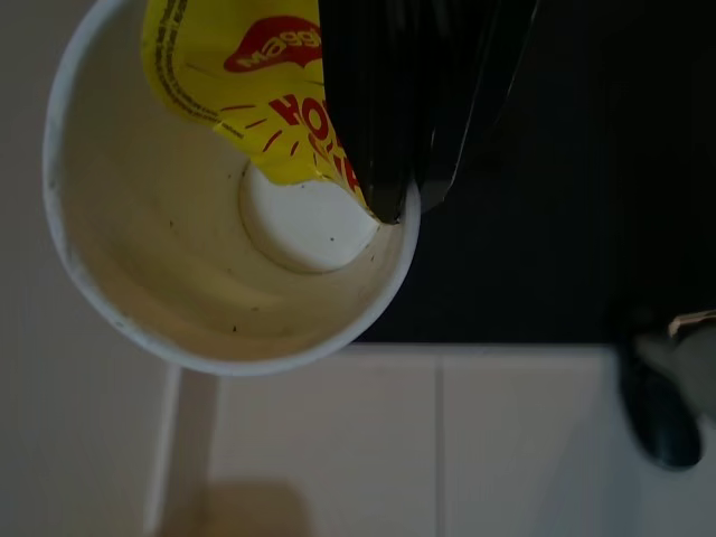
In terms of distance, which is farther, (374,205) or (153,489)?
(153,489)

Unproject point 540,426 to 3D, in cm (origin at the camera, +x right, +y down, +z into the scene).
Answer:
(22.2, 17.8, 52.8)

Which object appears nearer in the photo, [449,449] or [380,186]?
[380,186]

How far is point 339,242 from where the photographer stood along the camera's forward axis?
6.04 inches

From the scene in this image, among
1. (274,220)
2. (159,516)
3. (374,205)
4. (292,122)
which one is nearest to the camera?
(374,205)

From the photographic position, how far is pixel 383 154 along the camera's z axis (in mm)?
72

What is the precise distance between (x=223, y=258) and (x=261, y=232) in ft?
0.063

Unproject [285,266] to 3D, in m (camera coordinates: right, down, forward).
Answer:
(-0.025, -0.004, 0.158)

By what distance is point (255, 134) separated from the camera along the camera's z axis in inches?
4.82

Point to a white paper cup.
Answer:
(178, 269)

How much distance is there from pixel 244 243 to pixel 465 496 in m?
0.496

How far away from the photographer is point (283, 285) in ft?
0.494

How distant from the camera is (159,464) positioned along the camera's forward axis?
0.517 meters

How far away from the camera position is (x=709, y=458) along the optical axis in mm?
473

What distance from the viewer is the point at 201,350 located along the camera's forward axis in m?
0.094

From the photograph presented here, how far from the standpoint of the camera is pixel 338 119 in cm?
6.9

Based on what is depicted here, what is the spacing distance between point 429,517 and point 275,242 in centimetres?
49.9

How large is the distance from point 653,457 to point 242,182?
1.797 ft
